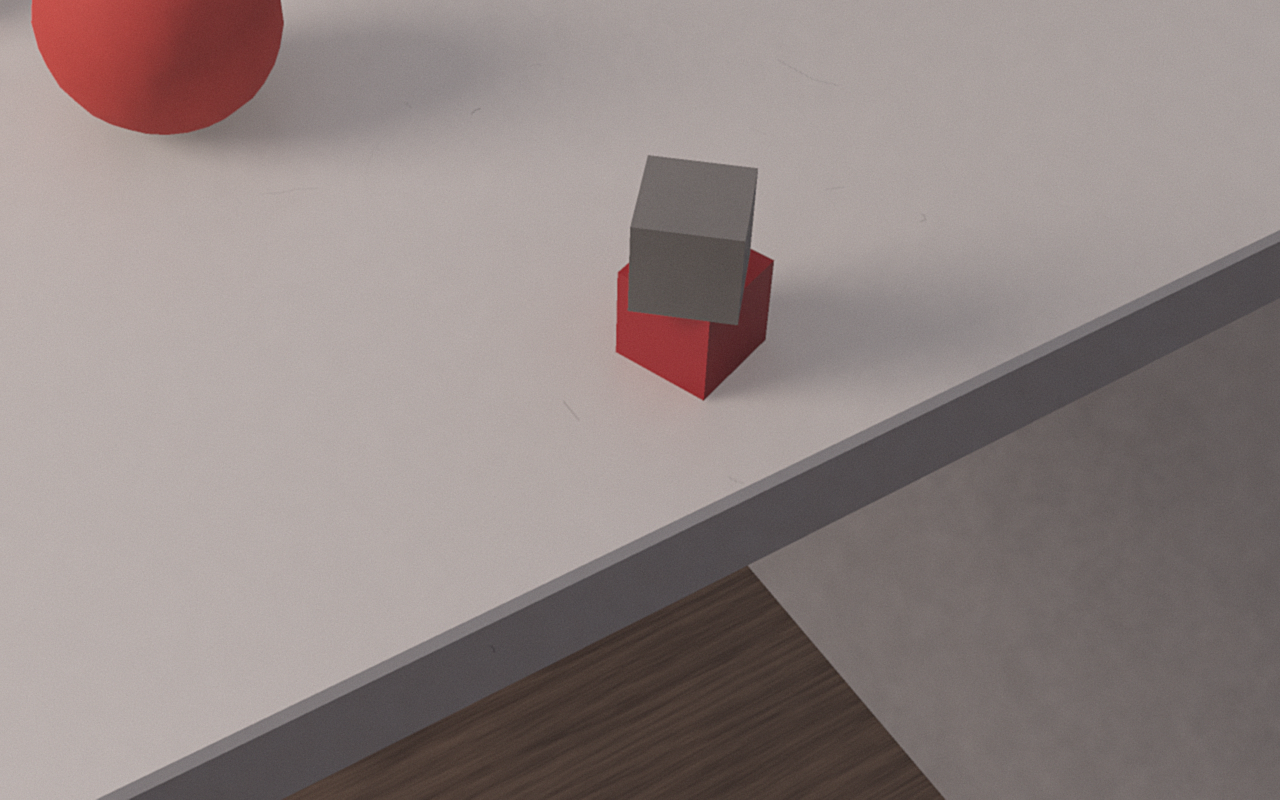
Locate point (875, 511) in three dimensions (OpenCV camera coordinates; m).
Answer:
(0.159, 0.075, 1.193)

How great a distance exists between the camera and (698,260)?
15.40 inches

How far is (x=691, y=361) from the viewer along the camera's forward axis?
0.42m

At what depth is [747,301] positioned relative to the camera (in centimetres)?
41.7

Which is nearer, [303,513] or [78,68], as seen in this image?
[303,513]

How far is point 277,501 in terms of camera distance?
0.40 m

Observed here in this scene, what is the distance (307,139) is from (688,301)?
14.4cm

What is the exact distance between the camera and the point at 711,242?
1.269 ft

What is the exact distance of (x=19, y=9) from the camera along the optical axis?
526 mm

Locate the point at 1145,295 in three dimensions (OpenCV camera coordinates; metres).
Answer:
(0.130, -0.027, 0.453)

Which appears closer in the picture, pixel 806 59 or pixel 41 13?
pixel 41 13

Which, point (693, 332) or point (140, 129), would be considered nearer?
point (693, 332)

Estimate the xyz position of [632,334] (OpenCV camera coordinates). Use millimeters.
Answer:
(-2, -16, 425)

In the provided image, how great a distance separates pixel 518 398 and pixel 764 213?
9.3cm

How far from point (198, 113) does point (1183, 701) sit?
0.70 m

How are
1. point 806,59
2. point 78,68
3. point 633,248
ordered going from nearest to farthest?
point 633,248 → point 78,68 → point 806,59

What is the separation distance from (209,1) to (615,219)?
11.7cm

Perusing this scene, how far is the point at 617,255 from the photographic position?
458 millimetres

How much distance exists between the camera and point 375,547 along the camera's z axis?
390 mm

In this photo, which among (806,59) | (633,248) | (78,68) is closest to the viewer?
(633,248)

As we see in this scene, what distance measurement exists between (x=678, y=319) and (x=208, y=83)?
14.4 centimetres

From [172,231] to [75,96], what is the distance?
1.76 inches

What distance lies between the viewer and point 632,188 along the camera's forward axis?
0.48 meters
